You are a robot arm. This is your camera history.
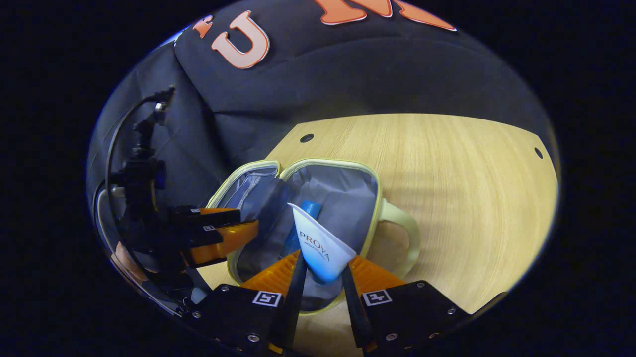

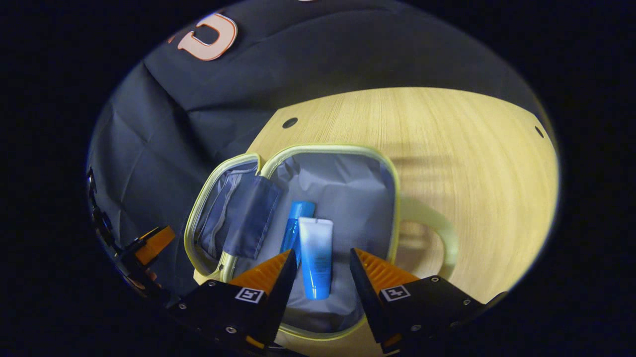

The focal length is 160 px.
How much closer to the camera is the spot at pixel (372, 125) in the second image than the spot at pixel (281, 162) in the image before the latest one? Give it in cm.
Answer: 19.9 centimeters
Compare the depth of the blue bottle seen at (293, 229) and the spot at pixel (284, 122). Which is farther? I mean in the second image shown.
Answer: the spot at pixel (284, 122)
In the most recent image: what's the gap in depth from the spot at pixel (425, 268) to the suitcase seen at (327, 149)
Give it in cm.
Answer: 8.3 centimeters
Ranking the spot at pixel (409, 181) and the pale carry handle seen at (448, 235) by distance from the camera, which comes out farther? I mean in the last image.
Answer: the spot at pixel (409, 181)
